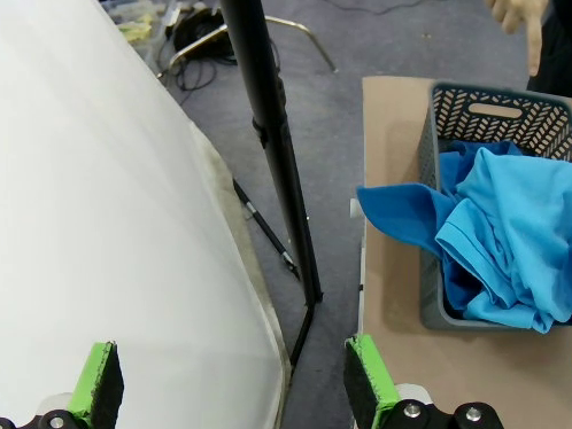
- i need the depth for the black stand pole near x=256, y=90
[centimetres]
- 30.3 cm
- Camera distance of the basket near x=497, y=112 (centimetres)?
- 52.4 cm
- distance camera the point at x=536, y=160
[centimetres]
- 37.4 cm
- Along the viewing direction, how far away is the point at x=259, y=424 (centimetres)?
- 96.4 cm
